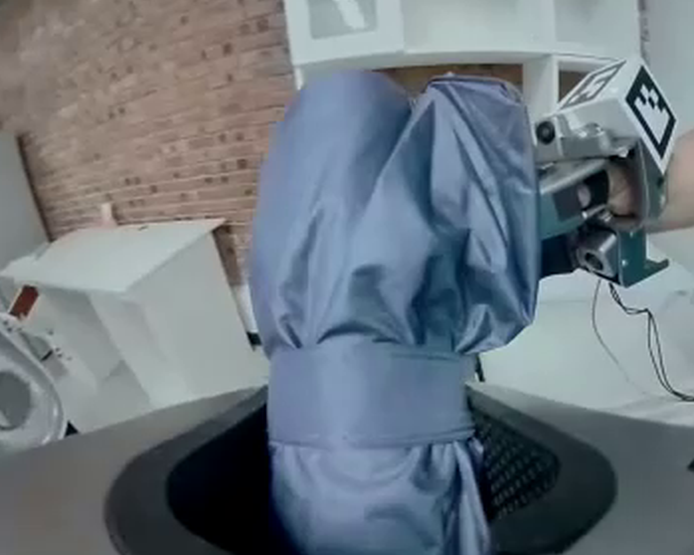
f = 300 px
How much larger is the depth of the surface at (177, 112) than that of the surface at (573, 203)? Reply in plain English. The depth of the surface at (177, 112) minus the depth of the surface at (573, 203) comes out to 0.940 m.
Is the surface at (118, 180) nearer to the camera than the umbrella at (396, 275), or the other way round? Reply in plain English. Between the umbrella at (396, 275) and the surface at (118, 180), the lens is nearest to the umbrella at (396, 275).
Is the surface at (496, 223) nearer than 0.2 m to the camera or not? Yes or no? yes
